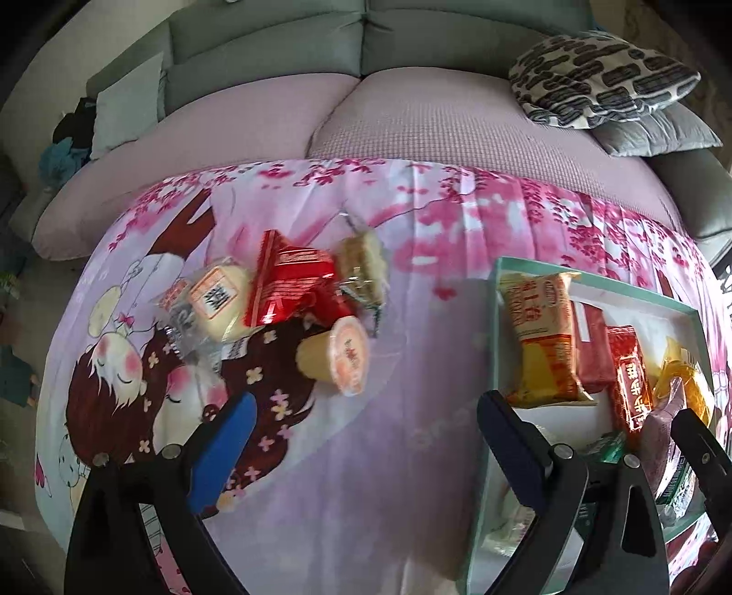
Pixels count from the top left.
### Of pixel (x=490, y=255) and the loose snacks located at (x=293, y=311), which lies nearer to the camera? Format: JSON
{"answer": "loose snacks located at (x=293, y=311)"}

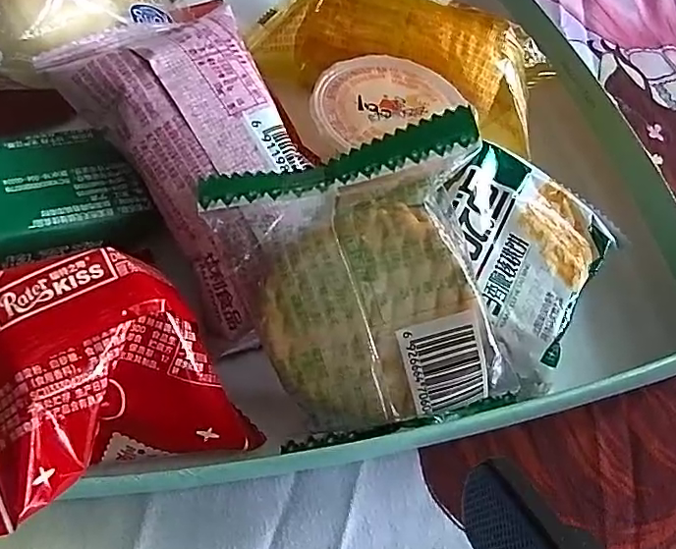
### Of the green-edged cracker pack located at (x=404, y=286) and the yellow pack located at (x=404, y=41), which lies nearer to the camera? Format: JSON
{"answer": "green-edged cracker pack"}

